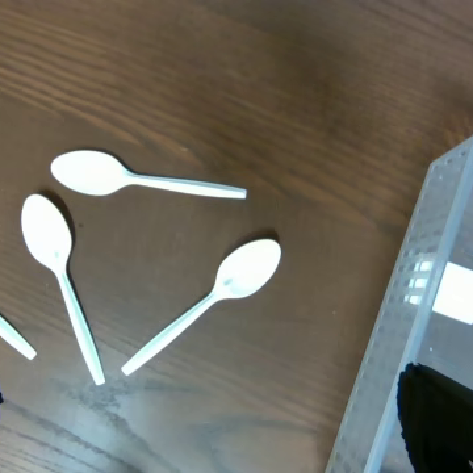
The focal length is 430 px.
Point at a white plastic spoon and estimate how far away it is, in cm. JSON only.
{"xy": [46, 229], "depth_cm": 36.4}
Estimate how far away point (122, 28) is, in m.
0.392
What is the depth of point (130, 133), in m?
0.382
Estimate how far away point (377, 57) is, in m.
0.393
